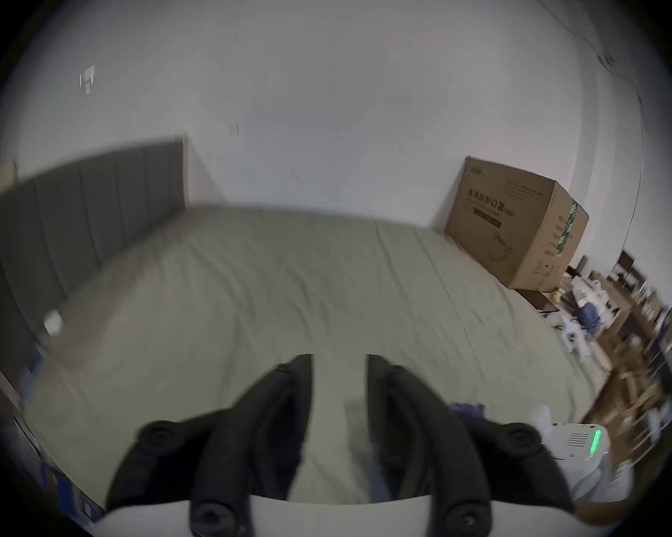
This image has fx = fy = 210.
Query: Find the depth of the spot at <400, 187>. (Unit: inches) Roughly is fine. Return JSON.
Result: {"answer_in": 42}
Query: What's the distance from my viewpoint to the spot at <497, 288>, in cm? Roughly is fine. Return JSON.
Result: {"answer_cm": 68}
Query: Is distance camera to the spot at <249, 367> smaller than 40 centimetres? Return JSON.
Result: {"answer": true}
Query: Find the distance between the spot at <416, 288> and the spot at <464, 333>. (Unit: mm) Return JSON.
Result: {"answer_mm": 187}
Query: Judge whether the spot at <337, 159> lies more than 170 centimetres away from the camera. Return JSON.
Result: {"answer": false}
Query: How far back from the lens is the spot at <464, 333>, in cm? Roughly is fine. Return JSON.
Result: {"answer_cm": 44}
